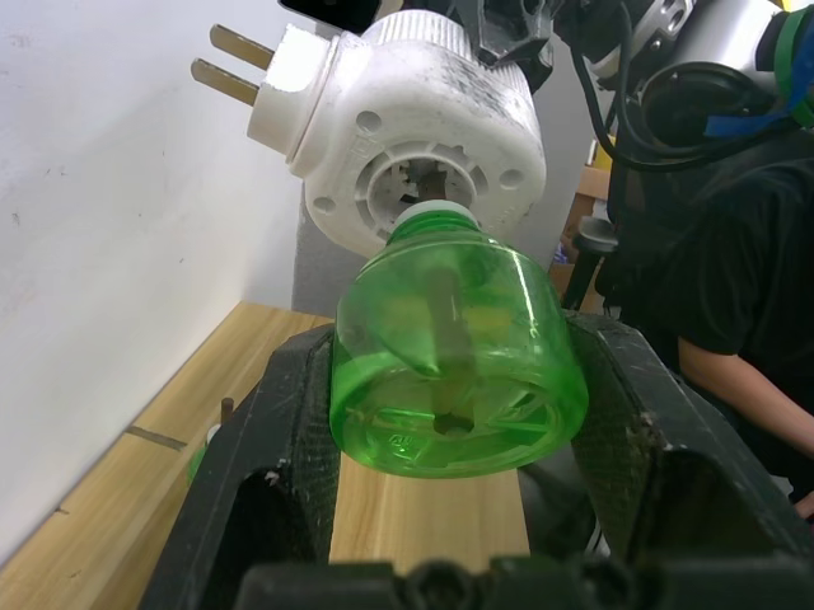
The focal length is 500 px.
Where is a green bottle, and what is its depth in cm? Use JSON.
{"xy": [455, 381], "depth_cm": 7.5}
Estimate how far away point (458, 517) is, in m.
0.363
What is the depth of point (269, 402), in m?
0.070
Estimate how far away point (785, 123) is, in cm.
25.3
